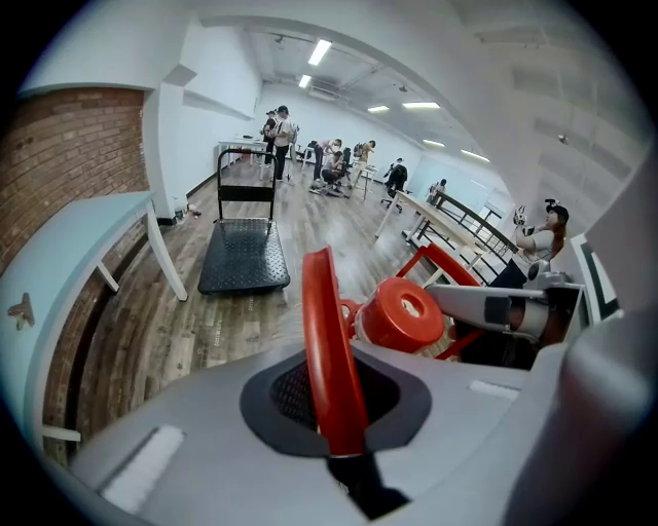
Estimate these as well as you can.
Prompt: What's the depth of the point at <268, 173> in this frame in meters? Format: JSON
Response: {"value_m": 3.48}

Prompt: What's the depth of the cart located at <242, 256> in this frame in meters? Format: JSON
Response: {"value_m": 1.06}

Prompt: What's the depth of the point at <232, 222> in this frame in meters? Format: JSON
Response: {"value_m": 1.32}

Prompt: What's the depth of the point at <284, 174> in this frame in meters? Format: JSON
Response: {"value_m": 3.71}

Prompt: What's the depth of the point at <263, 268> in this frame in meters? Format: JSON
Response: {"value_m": 1.04}

